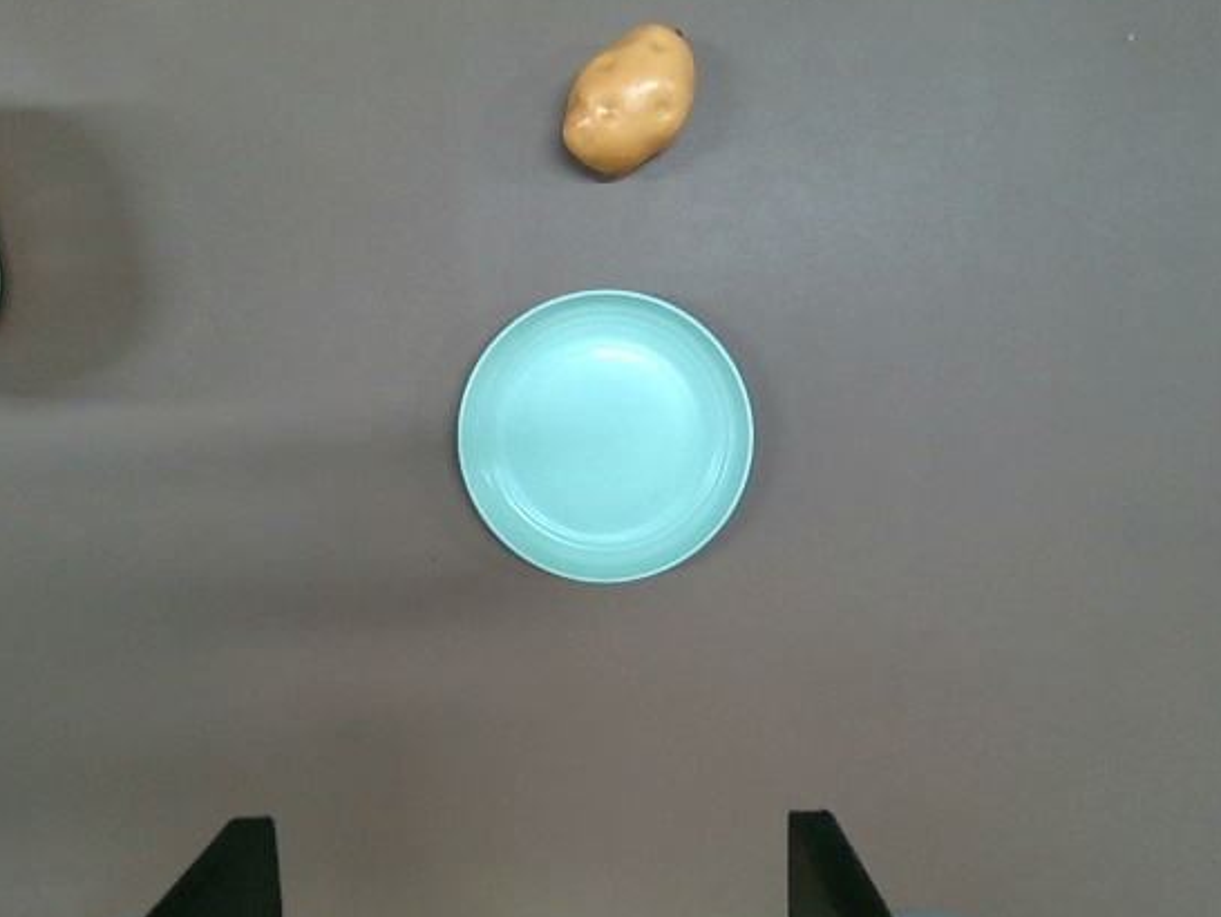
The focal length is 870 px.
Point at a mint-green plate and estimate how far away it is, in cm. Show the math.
Position in the image: (602, 426)
Edge pixels: (459, 437), (752, 437)
Size in pixels = 752 - 459 = 293 px
Physical size ≈ 19.9 cm
Depth = focal length · physical size / size in pixels = 870 · 19.9 / 293 = 59.1 cm
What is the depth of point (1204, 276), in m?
0.575
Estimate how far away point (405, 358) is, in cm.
59.3
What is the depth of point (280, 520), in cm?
62.0
